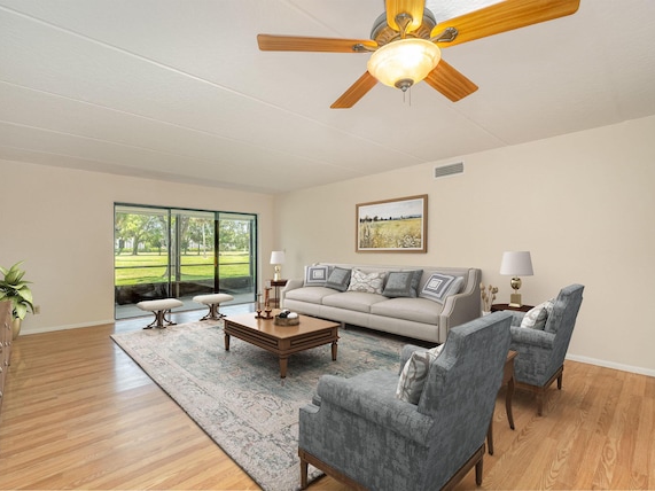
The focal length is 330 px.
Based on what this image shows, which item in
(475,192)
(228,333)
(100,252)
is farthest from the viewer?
(100,252)

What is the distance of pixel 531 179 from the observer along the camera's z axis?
401cm

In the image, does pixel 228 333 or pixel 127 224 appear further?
pixel 127 224

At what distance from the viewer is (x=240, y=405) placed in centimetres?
258

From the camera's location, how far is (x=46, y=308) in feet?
16.0

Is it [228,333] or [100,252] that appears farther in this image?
[100,252]

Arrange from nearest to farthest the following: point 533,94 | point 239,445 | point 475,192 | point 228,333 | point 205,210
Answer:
point 239,445 → point 533,94 → point 228,333 → point 475,192 → point 205,210

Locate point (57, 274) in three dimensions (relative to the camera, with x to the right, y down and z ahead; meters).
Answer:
(-4.10, 0.45, 4.99)

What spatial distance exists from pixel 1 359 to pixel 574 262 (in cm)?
519

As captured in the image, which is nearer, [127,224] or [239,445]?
[239,445]

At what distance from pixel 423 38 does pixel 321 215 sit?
16.9ft

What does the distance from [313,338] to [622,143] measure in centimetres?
377

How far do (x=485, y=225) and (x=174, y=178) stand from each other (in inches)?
201

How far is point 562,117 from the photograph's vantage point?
10.7ft

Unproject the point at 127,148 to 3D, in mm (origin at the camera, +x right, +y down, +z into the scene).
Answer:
(-2487, -1206, 4092)

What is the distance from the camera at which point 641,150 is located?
10.8 feet

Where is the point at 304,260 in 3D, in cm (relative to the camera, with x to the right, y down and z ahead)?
(-50, 33, 709)

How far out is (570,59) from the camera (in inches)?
88.5

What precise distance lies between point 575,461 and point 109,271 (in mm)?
6253

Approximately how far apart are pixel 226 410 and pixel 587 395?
9.89 feet

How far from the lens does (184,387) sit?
9.47 feet

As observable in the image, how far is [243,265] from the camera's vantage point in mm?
7539

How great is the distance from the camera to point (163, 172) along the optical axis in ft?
17.6
